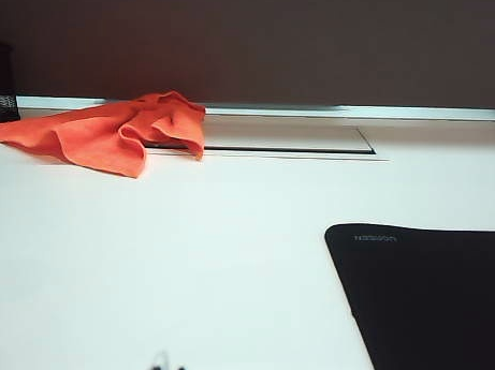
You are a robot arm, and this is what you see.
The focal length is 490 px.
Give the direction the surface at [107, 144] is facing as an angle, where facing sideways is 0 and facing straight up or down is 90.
76°
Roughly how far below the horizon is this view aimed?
27°
